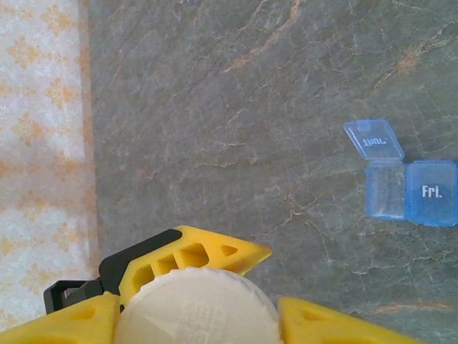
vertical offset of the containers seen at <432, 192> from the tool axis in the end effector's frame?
down: 31 mm
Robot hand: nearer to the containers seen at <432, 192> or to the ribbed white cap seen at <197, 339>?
ribbed white cap
